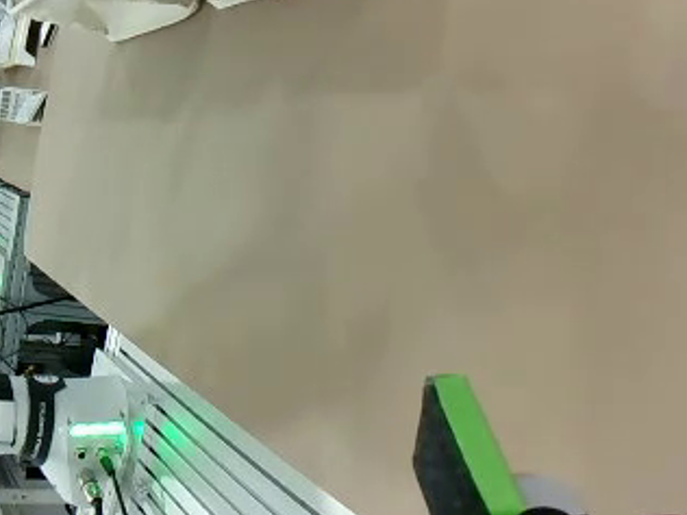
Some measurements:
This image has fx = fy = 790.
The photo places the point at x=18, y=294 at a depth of 205 centimetres.
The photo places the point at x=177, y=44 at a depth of 72 centimetres.
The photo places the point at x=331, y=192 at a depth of 48 centimetres.
